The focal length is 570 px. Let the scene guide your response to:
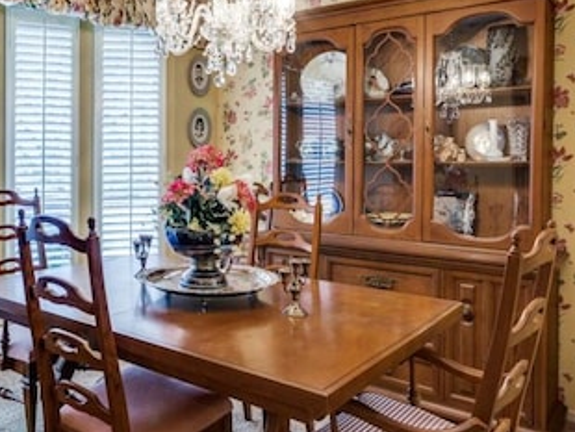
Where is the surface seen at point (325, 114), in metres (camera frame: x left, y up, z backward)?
(-0.21, 0.62, -3.51)

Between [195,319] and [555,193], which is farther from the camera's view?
[555,193]

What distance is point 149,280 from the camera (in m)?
2.18

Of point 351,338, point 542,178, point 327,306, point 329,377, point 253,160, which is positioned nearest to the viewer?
point 329,377

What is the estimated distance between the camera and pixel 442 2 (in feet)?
9.70

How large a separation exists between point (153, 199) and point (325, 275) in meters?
1.31

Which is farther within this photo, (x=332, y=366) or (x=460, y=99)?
(x=460, y=99)

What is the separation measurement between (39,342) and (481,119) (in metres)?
2.43

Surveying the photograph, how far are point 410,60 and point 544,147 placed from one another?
77 cm

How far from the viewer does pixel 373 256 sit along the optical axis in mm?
3147

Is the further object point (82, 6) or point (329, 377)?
point (82, 6)

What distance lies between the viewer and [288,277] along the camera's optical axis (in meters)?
1.96

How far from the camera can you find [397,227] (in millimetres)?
3189

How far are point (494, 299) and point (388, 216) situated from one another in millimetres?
648

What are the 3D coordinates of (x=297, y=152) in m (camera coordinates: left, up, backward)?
(-0.05, 0.40, -3.63)

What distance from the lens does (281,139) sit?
11.8ft

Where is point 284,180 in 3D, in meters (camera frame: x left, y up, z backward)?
(0.04, 0.23, -3.66)

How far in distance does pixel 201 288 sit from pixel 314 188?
1666 mm

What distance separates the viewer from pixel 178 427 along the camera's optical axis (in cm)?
176

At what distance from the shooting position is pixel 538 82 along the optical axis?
2885mm

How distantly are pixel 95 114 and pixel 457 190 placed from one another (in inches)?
85.1

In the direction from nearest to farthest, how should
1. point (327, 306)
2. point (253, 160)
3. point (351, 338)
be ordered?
point (351, 338), point (327, 306), point (253, 160)

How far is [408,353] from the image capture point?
1.73 meters
